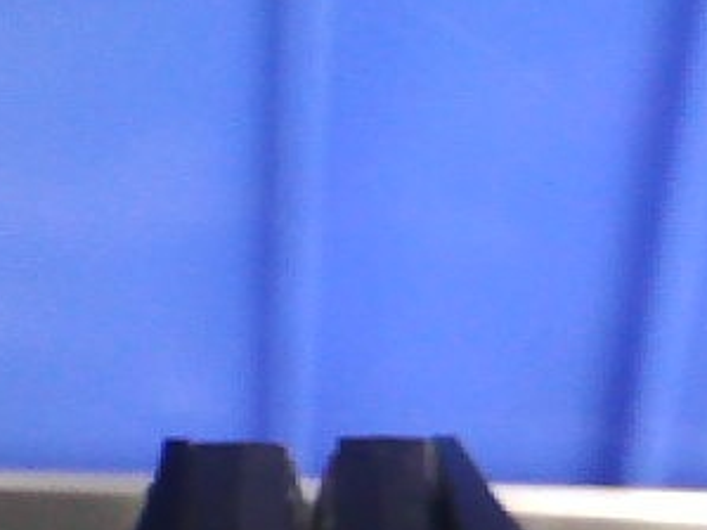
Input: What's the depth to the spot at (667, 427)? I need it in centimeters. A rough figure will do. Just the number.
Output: 23
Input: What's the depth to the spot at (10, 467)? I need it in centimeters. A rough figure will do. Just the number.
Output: 22
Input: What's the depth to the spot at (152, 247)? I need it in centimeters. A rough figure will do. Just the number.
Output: 21
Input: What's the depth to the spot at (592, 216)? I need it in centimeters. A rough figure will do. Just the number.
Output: 21
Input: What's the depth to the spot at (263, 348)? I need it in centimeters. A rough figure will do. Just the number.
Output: 21
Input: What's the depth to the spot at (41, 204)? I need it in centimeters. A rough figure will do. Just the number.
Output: 20
